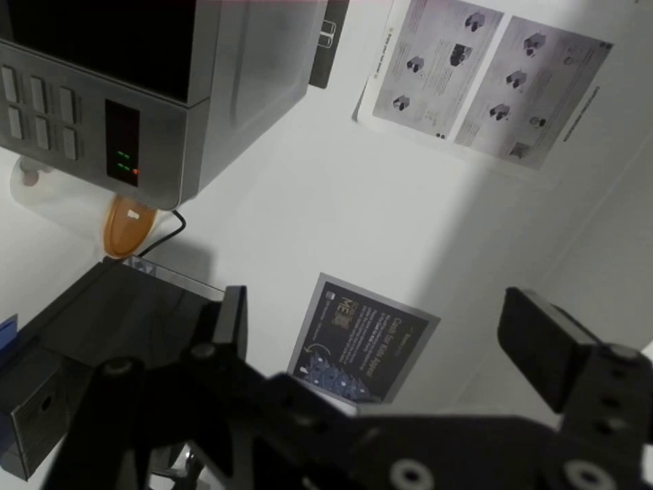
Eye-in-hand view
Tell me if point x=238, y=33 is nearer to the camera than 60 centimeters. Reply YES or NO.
YES.

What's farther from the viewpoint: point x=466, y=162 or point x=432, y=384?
Point x=432, y=384.

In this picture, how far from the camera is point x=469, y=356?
About 94.8 centimeters.

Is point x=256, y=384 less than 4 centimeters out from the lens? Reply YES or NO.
NO.

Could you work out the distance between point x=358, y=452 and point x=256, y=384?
About 2.7 centimeters.

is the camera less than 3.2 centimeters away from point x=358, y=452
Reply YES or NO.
NO.

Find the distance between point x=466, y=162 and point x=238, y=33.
About 50.8 centimeters.

